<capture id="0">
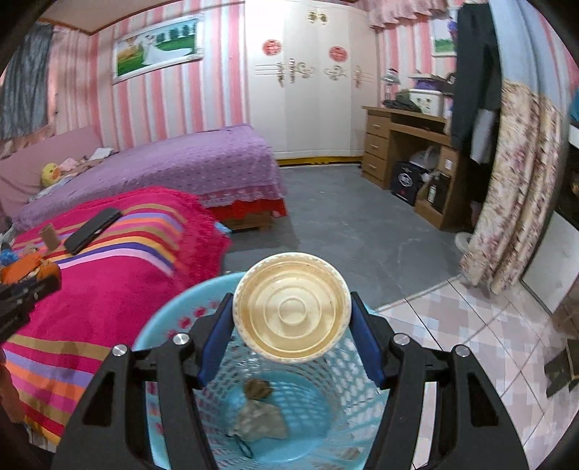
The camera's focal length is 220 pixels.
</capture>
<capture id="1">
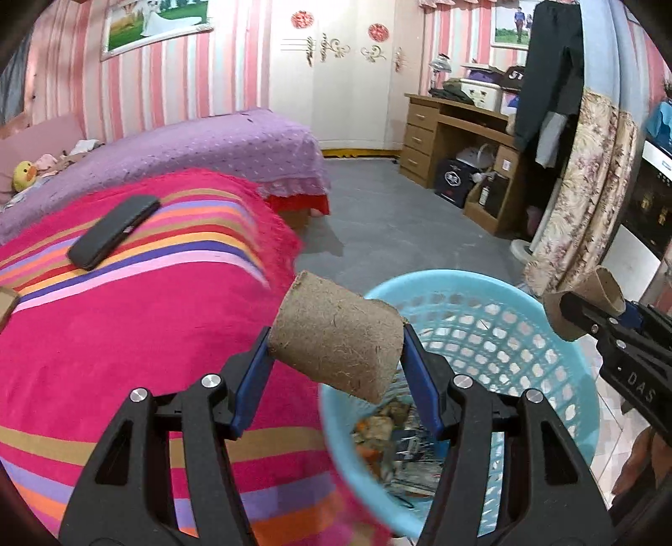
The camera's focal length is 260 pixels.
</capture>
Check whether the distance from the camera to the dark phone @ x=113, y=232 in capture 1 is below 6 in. no
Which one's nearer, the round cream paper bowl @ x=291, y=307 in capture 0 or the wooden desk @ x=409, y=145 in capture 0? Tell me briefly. It looks like the round cream paper bowl is nearer.
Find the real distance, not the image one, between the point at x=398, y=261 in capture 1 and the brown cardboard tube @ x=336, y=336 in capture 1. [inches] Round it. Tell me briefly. Approximately 41 in.
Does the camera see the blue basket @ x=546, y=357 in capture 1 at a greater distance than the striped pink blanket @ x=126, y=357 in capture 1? yes
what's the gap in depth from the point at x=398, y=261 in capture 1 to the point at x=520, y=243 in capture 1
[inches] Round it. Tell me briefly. By about 7 in.
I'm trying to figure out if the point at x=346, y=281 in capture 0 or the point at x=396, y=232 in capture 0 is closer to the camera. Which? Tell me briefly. The point at x=346, y=281 in capture 0 is the nearer one.
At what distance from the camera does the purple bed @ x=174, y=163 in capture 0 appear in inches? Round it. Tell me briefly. Around 37 in.
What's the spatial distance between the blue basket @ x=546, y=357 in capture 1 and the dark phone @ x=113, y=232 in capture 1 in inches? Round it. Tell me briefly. Somewhere around 20 in.
